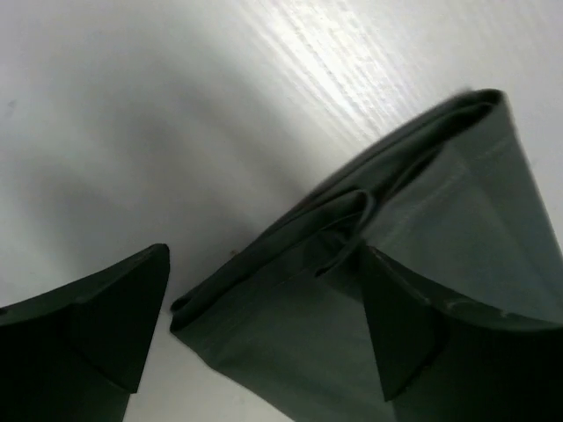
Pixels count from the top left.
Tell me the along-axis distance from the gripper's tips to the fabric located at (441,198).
Approximately 2.9 cm.
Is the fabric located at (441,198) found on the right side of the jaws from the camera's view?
Yep.
